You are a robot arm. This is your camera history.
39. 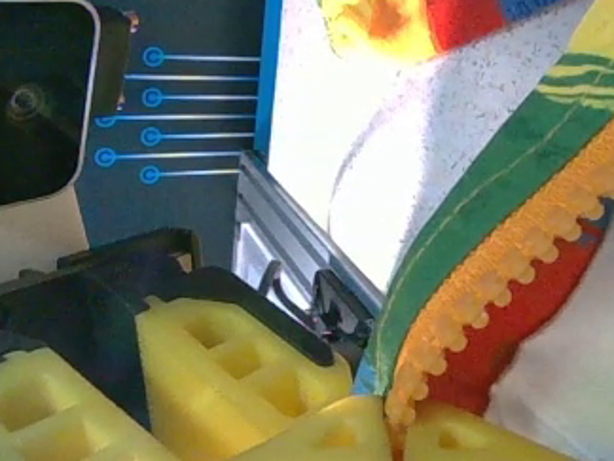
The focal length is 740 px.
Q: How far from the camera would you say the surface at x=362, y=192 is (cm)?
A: 48.3 cm.
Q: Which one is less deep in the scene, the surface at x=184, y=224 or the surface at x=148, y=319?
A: The surface at x=148, y=319.
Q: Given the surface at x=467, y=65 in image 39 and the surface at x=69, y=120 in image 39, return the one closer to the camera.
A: The surface at x=69, y=120 in image 39.
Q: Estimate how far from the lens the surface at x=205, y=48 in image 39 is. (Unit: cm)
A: 66.6 cm.
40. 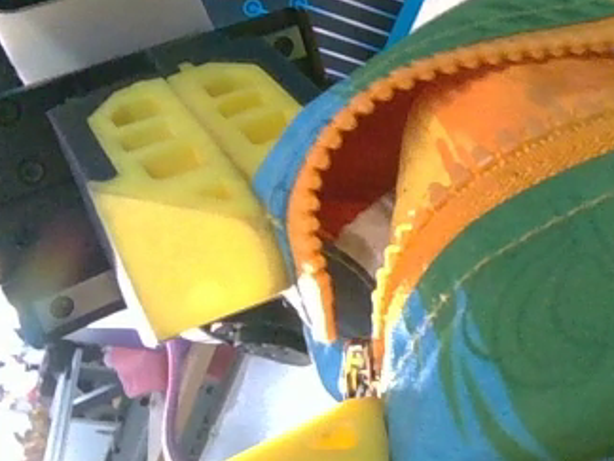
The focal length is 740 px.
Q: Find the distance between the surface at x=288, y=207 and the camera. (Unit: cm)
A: 11.6 cm.
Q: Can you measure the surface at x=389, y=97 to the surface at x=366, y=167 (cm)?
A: 1.6 cm.
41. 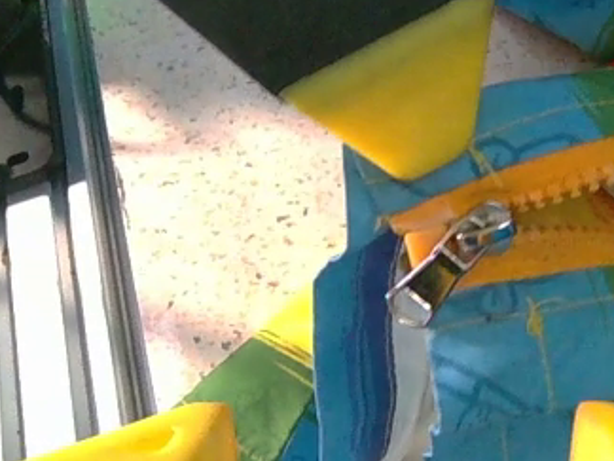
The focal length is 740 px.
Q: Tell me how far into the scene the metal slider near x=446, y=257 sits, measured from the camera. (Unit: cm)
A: 13.8 cm.
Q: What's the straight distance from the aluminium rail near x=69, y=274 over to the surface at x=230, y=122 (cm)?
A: 9.7 cm.
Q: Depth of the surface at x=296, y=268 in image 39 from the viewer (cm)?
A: 59.8 cm.
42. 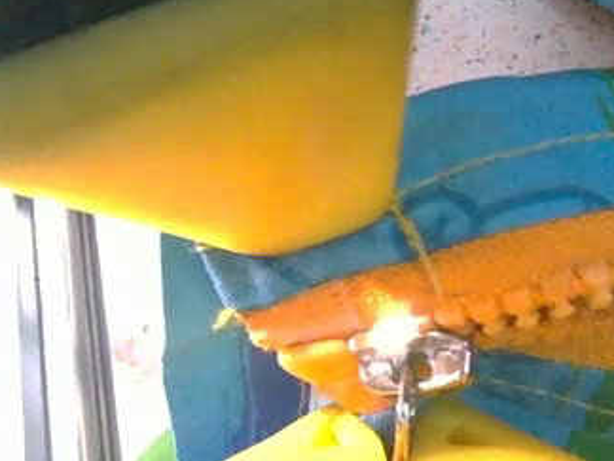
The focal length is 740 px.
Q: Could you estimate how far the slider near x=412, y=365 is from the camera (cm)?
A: 7.6 cm.
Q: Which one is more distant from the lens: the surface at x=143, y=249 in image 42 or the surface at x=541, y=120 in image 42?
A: The surface at x=143, y=249 in image 42.
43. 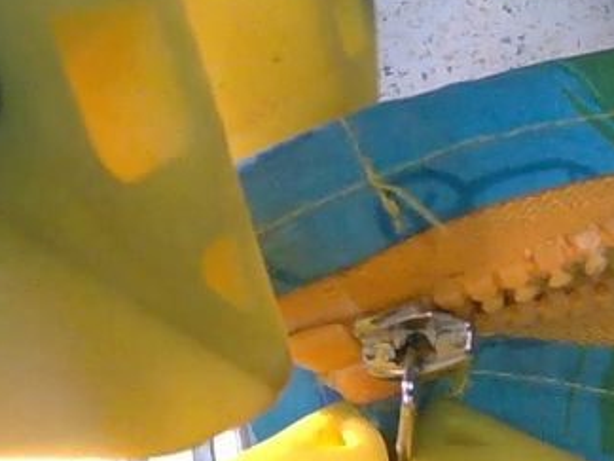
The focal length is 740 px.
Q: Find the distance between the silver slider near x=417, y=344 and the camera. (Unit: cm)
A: 7.7 cm.
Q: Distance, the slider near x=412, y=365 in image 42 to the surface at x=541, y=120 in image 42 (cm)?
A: 3.0 cm.
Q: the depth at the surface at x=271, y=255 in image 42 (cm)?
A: 7.3 cm.
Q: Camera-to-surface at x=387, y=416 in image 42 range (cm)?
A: 8.6 cm.
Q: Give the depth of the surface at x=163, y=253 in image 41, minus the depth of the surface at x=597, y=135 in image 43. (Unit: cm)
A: 25.3 cm.
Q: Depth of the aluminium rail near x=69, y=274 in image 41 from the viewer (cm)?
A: 34.0 cm.
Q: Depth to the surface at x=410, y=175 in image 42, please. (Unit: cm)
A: 7.6 cm.
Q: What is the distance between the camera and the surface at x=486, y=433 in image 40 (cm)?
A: 6.8 cm.
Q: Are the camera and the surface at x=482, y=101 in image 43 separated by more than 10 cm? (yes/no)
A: No.
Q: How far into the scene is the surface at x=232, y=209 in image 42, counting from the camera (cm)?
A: 6.0 cm.
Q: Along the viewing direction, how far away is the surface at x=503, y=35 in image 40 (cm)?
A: 9.4 cm.
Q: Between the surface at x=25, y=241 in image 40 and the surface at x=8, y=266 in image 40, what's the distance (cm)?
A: 0.7 cm.
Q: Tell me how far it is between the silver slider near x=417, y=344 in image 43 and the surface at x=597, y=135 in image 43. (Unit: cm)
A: 3.1 cm.
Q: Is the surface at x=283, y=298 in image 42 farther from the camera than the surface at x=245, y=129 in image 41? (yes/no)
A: No.
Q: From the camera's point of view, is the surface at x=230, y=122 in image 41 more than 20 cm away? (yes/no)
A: Yes.
